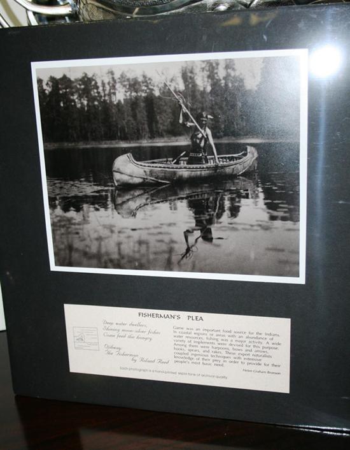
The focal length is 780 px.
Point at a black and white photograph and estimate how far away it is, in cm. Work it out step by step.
Pixel: (175, 164)
Edges: (39, 153), (305, 174)
Apparent size = √((305 - 39)² + (174 - 153)²) = 267 px
True size ≈ 25.0 cm
Depth = focal length × true size / apparent size = 780 × 25.0 / 267 = 73.0 cm
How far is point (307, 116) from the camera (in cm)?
69.3
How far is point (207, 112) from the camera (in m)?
0.714
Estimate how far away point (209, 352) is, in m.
0.766
